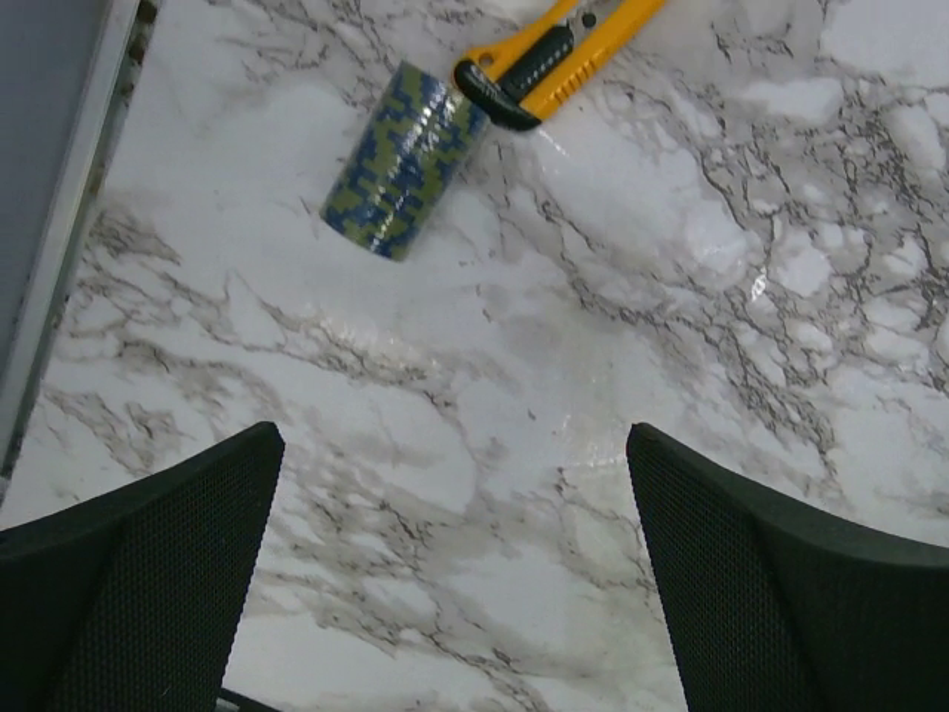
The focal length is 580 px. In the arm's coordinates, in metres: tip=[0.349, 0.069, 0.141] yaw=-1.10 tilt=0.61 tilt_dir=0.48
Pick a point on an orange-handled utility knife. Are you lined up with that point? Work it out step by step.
Orange-handled utility knife: at (522, 77)
Spot straight below the gripper: (465, 331)
Gap right in the picture ≈ 0.023 m
Gap up in the picture ≈ 0.104 m
Picture right, in the arm's axes = (cos(yaw), sin(yaw)) = (cos(-1.10), sin(-1.10)) = (0.454, -0.891)
Picture up, in the arm's axes = (-sin(yaw), cos(yaw)) = (0.891, 0.454)
Move = gap right × picture right + gap up × picture up = 0.023 × (0.454, -0.891) + 0.104 × (0.891, 0.454) = (0.103, 0.027) m
New position = tip + move = (0.349, 0.069) + (0.103, 0.027) = (0.452, 0.096) m
Length of the move = √(0.103² + 0.027²) = 0.106 m
Lined up (within 0.02 m)? 0.106 ≥ 0.02, so no
